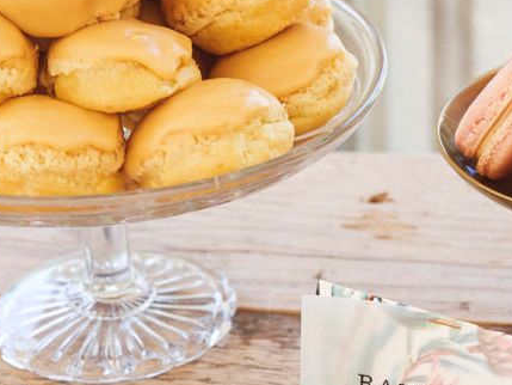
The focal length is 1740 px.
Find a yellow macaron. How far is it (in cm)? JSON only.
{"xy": [208, 134], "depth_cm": 55.1}
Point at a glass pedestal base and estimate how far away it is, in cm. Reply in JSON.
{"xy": [112, 318], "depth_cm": 66.1}
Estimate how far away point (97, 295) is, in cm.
67.2
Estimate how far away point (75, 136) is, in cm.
54.7
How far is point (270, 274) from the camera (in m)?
0.700
